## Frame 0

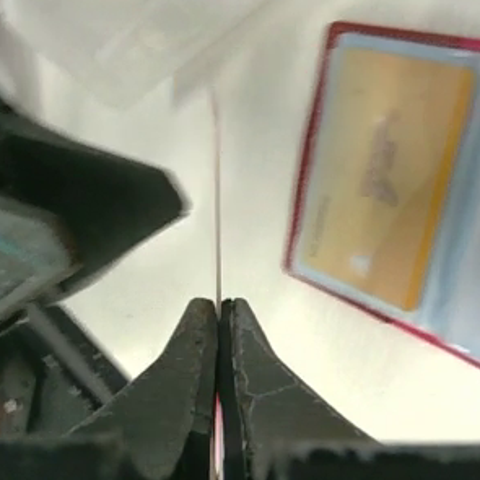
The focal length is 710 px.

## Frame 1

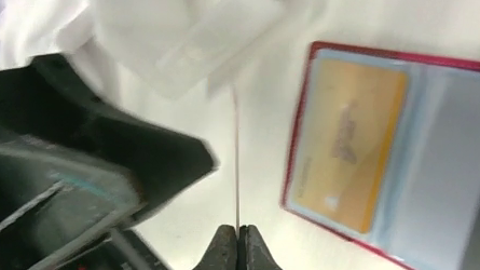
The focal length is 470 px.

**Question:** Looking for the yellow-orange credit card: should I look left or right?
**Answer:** Right

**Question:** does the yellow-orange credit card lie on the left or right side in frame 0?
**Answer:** Right

